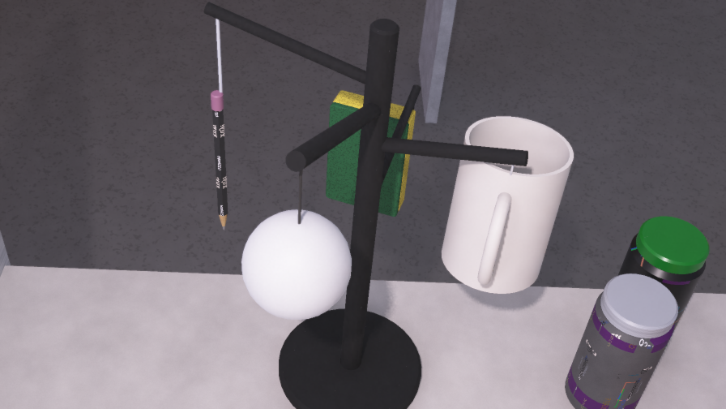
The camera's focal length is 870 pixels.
Question: What's the camera's distance to the mug at [507, 203]? (Unit: inches) Leave out the unit.
Answer: 23.9

Question: between the jar at [621, 343] and the ball at [296, 264] which is further from camera
Answer: jar

Question: Which is at less depth: the point at [623, 322] or the point at [457, 145]?
Answer: point at [457, 145]

Question: Does the pencil at [219, 154] or the point at [151, 45] sit farther from the camera?
Answer: point at [151, 45]

